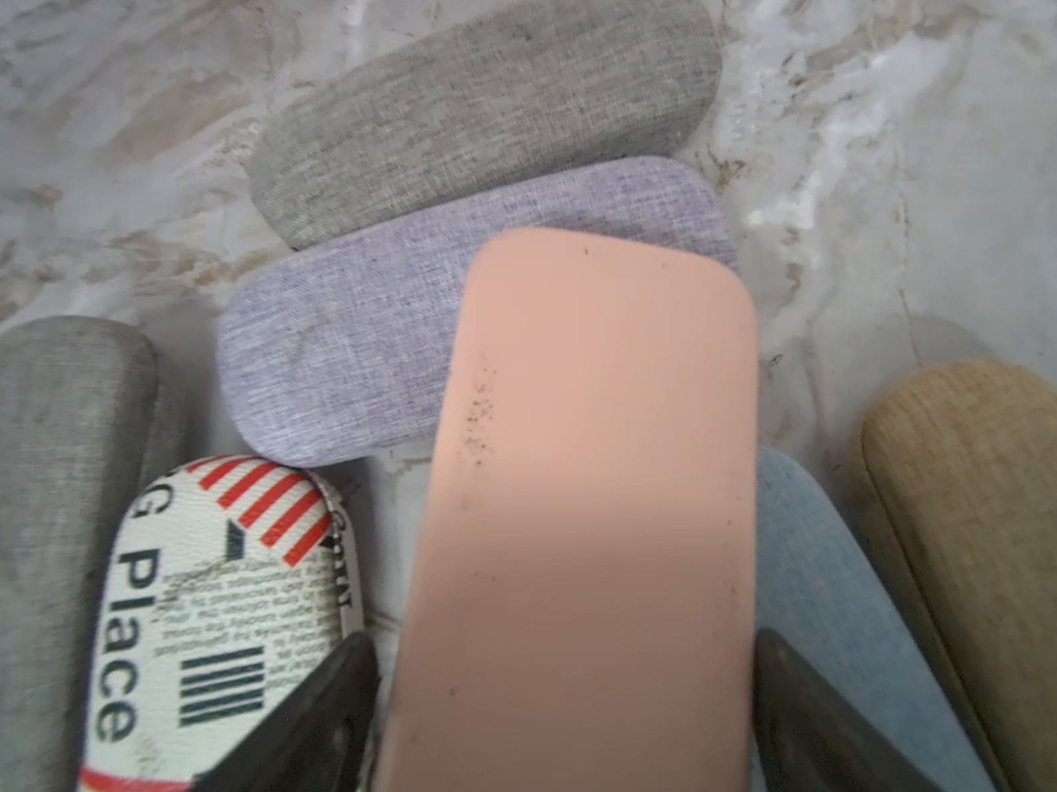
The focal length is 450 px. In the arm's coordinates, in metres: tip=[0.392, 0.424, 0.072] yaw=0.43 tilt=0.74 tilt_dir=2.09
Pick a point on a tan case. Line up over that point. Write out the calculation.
Tan case: at (574, 674)
Where the gripper would land: (565, 657)
Gap right in the image ≈ 0.003 m
Gap up in the image ≈ 0.002 m
Image right, in the arm's axes = (cos(yaw), sin(yaw)) = (cos(0.43), sin(0.43)) = (0.909, 0.417)
Image up, in the arm's axes = (-sin(yaw), cos(yaw)) = (-0.417, 0.909)
Move = gap right · image right + gap up · image up = 0.003 · (0.909, 0.417) + 0.002 · (-0.417, 0.909) = (0.002, 0.003) m
New position = tip + move = (0.392, 0.424) + (0.002, 0.003) = (0.394, 0.427) m
Distance to move = √(0.002² + 0.003²) = 0.004 m
Lined up to begin with (within 0.02 m)? 0.004 < 0.02, so yes
